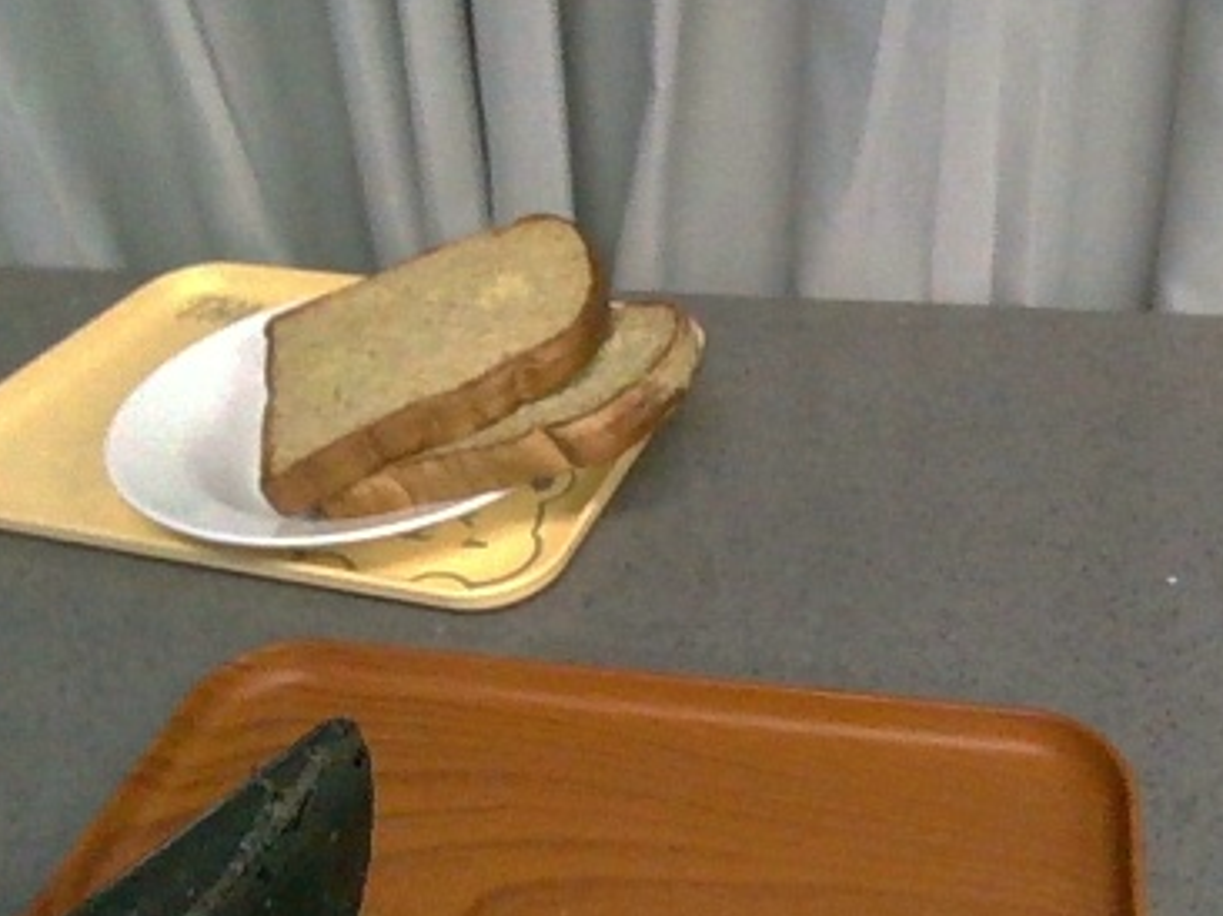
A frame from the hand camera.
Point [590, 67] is 120 mm above the tabletop.
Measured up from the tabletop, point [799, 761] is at 0 mm.
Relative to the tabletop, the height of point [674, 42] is 138 mm.
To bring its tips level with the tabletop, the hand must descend 247 mm.
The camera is 322 mm above the tabletop.
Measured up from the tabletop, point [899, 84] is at 124 mm.
